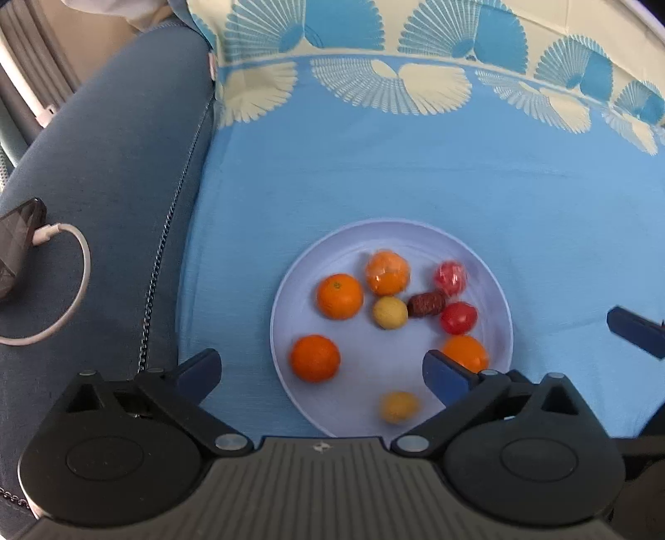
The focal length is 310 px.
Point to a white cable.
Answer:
[87, 266]

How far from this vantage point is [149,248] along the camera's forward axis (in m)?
0.249

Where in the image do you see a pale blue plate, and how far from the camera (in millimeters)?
(391, 224), 282 millimeters

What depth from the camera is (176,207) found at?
298mm

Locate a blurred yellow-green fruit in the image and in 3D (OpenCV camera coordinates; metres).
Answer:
(399, 407), at (0.058, 0.100, 0.218)

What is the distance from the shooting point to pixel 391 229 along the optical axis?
28.3 cm

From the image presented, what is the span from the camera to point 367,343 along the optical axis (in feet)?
0.826

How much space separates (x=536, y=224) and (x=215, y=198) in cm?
37.7

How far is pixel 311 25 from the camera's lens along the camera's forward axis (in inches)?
15.14

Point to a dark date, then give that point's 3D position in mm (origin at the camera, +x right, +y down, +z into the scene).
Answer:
[426, 303], at (85, 22, 248)

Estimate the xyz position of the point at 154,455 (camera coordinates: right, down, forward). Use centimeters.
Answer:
(-3.5, 3.7, 4.9)

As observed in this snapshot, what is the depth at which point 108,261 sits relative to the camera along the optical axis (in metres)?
0.193

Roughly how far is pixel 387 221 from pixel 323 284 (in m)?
0.087

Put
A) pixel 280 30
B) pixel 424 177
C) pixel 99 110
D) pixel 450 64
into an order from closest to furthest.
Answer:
pixel 99 110, pixel 424 177, pixel 280 30, pixel 450 64

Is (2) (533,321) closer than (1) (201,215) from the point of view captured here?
Yes

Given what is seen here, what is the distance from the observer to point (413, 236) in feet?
0.920

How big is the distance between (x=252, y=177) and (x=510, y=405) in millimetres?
348

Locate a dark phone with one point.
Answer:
[17, 245]

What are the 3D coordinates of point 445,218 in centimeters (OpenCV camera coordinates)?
(13.1, -6.3, 31.2)

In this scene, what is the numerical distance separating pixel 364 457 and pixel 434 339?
0.211 m

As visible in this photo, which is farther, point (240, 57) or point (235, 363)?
point (240, 57)

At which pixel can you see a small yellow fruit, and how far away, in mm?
[390,312], 245 mm

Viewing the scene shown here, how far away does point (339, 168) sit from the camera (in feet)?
1.161
